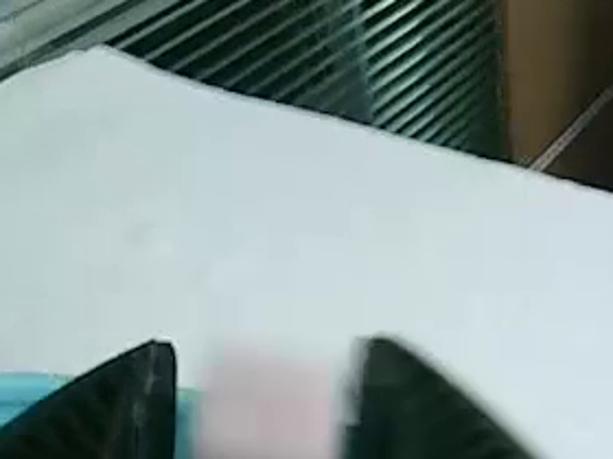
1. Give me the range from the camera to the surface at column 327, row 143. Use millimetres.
530 millimetres
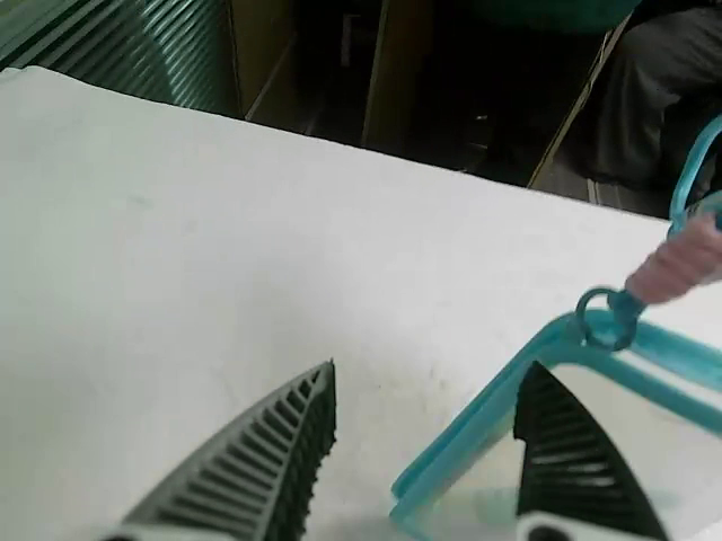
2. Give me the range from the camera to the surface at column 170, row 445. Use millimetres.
352 millimetres
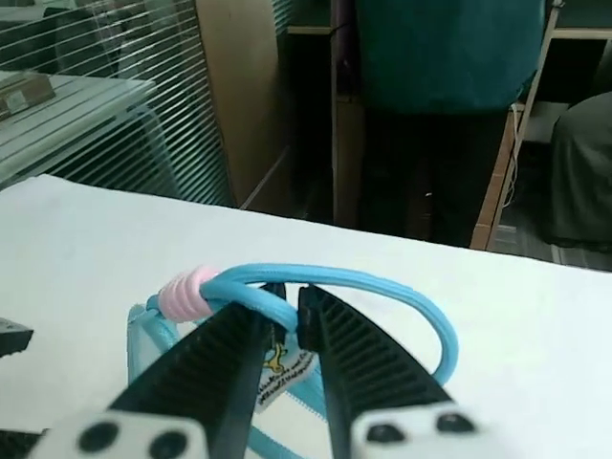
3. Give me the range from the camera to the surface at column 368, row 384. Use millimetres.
91 millimetres
